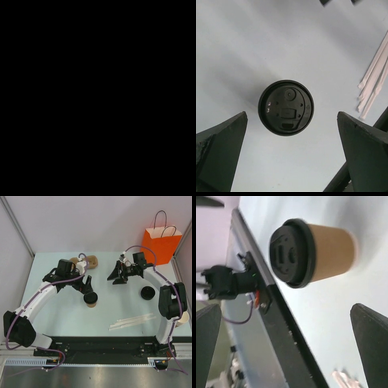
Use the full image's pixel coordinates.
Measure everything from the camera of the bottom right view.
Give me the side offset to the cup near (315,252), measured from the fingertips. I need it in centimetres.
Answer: About 3.3 centimetres right, I think.
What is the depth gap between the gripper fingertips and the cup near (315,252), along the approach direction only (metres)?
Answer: 0.108 metres along the approach axis.
